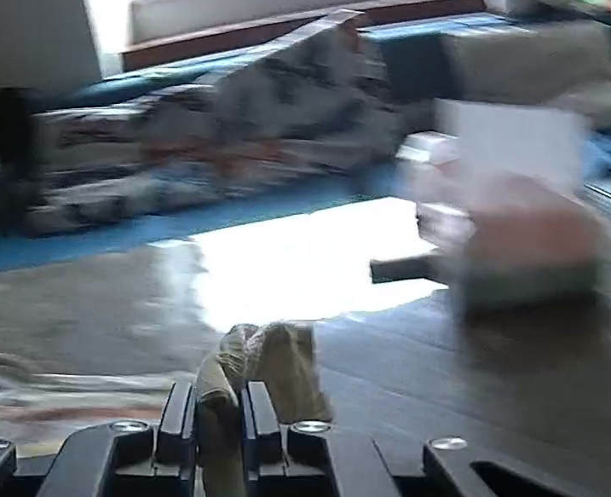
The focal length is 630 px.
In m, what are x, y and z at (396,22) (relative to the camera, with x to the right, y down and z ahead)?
(0.372, -0.870, 2.353)

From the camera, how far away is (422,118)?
6.708ft

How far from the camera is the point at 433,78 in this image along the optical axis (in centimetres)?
203.6

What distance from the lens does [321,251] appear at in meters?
0.586

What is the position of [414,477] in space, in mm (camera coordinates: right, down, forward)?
(16, 32, 86)

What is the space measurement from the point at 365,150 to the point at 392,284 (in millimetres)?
1454

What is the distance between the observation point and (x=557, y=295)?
1.418ft

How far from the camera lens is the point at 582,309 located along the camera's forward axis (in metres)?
0.421

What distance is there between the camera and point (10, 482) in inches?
3.08

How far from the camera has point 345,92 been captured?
76.30 inches

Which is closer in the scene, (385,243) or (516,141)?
(516,141)

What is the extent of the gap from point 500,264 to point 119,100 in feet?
6.041

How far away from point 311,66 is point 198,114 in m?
0.386

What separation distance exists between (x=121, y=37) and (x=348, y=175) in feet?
3.953

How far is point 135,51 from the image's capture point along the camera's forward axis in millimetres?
2300

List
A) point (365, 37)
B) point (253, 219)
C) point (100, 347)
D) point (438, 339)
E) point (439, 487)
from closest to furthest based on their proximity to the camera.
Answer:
1. point (439, 487)
2. point (438, 339)
3. point (100, 347)
4. point (253, 219)
5. point (365, 37)

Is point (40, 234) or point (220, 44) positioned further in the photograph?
point (220, 44)

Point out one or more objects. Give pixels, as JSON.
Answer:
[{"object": "shirt", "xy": [266, 362]}]
